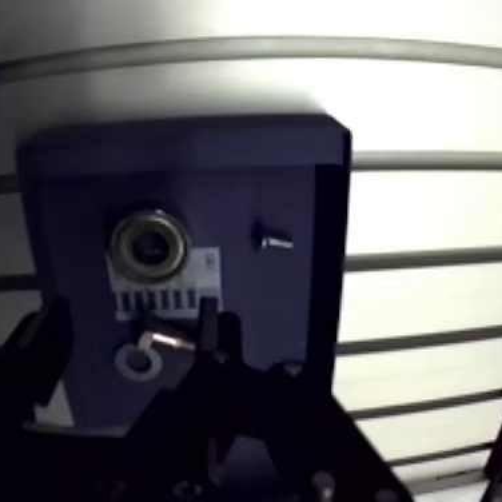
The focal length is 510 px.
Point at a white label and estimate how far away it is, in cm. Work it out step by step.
Pixel: (168, 298)
Edges: (112, 292), (221, 280)
Span in the image = √((221 − 112)² + (292 − 280)²) = 110 px
Real span ≈ 5.0 cm
Depth = focal length × real span ÷ span in the image = 510 × 5.0 ÷ 110 = 23.2 cm
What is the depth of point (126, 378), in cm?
25.5
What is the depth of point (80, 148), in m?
0.178
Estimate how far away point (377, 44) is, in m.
0.198
